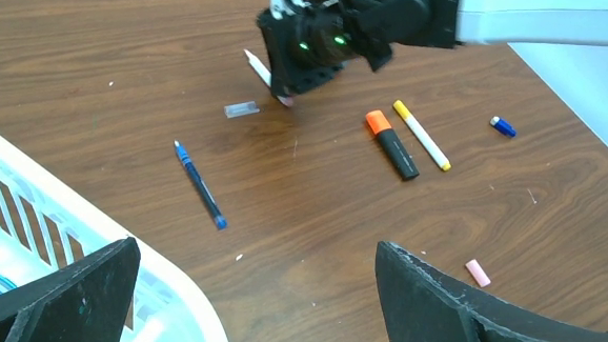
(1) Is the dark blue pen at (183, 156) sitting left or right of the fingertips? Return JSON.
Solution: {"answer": "left"}
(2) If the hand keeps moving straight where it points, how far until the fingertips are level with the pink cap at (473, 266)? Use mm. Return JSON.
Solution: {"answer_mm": 158}
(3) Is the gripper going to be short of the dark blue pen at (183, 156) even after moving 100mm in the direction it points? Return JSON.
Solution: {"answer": true}
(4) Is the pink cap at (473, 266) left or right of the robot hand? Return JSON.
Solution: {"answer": "right"}
